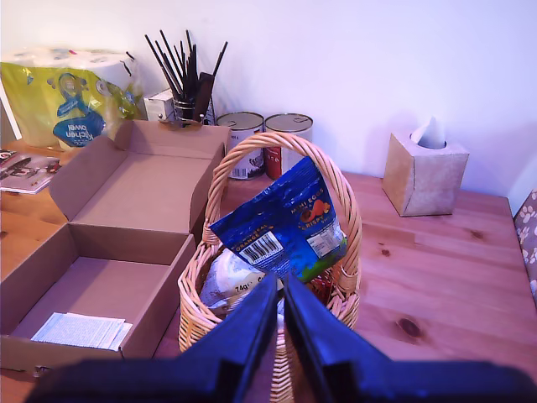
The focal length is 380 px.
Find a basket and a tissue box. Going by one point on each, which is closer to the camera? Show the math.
Basket: at (197, 311), depth ≈ 34.8 cm
Tissue box: at (424, 172), depth ≈ 63.8 cm
Depths: 34.8 < 63.8
Closer to the camera: basket
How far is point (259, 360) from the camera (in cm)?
9.0
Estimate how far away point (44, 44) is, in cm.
93.5
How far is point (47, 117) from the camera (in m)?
0.85
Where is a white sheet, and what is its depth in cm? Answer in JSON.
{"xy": [80, 330], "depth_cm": 48.1}
